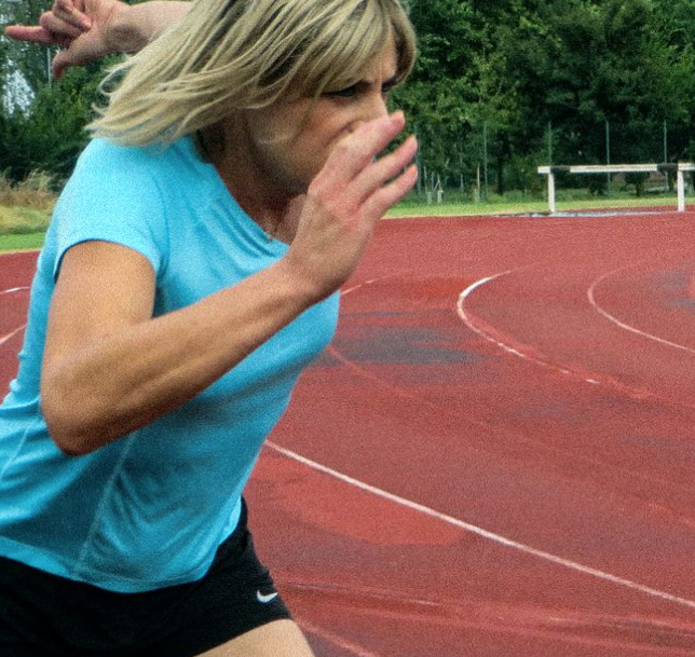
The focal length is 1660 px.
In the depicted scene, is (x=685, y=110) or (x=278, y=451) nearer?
(x=278, y=451)

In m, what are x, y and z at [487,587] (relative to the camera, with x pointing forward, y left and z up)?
(6.46, -0.54, -1.01)

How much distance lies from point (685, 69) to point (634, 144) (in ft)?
9.41

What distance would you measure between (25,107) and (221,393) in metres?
41.6

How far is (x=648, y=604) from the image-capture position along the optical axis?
619cm

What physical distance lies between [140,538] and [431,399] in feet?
29.3

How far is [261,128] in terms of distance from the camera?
7.45 feet

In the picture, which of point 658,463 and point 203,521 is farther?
point 658,463

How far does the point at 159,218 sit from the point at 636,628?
4049 millimetres

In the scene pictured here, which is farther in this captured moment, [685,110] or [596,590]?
[685,110]

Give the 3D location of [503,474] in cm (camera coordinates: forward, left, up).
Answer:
(871, -82, -76)

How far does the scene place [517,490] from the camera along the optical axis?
8284 mm

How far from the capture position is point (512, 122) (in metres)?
44.6

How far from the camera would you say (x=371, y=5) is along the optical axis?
2235mm

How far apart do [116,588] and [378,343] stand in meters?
12.1

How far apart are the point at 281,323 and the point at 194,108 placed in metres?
0.39

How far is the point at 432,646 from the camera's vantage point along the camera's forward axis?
5590 mm

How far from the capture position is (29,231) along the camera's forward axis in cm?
3141

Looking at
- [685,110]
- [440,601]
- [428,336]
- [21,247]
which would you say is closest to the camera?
[440,601]

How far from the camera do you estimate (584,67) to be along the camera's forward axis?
44.0m

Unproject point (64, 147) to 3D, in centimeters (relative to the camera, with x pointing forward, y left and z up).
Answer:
(3626, 616, 394)

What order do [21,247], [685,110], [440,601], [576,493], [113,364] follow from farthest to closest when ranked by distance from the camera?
[685,110] > [21,247] > [576,493] > [440,601] > [113,364]

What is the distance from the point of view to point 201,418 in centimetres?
238
